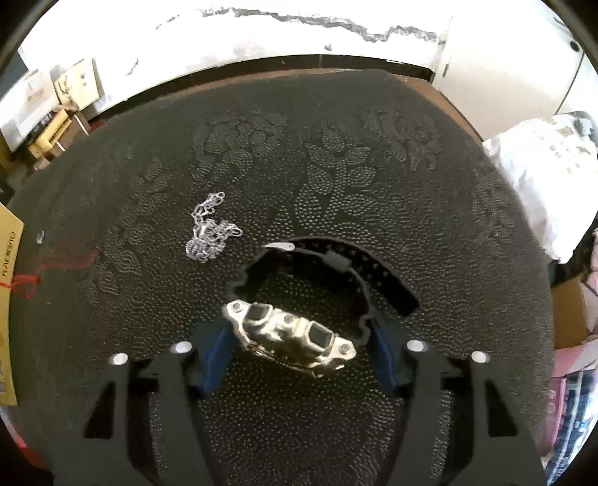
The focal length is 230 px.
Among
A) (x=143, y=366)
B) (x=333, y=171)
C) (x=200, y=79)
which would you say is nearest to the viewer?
(x=143, y=366)

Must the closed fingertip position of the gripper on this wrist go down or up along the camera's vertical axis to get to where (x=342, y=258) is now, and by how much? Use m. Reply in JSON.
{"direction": "up", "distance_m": 0.030}

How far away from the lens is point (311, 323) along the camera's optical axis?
0.259ft

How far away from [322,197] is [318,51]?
55.43 inches

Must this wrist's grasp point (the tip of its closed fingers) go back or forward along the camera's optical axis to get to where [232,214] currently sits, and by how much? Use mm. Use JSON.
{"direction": "forward", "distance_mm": 20}

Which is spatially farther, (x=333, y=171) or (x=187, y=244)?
(x=333, y=171)

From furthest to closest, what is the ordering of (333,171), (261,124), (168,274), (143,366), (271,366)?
(261,124) → (333,171) → (168,274) → (271,366) → (143,366)

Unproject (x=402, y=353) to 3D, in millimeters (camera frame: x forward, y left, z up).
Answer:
(72, -37, -40)

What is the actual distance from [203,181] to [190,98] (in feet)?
0.553

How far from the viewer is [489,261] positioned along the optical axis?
132mm

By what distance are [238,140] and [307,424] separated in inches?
8.42

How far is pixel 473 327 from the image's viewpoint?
0.113 metres

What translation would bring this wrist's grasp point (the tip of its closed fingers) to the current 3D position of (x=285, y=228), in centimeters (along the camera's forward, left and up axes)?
(1.5, 1.1, 4.7)

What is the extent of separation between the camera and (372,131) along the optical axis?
0.612ft

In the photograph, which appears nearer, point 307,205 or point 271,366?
point 271,366

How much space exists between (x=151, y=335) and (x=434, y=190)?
23.0cm

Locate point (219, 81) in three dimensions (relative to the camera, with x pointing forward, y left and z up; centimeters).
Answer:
(107.6, 49.7, 100.1)

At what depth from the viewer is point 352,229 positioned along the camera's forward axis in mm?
144

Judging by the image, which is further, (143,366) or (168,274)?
(168,274)

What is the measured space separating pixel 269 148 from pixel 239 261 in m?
0.098

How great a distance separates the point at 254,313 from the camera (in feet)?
0.273

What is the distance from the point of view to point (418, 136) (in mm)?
187

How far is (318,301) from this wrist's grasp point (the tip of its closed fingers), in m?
0.011

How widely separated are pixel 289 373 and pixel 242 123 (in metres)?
0.208

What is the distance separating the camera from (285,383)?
0.106 meters

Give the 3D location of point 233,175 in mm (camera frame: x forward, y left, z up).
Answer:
(164, 51, 53)

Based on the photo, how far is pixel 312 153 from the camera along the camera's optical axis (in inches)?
6.78
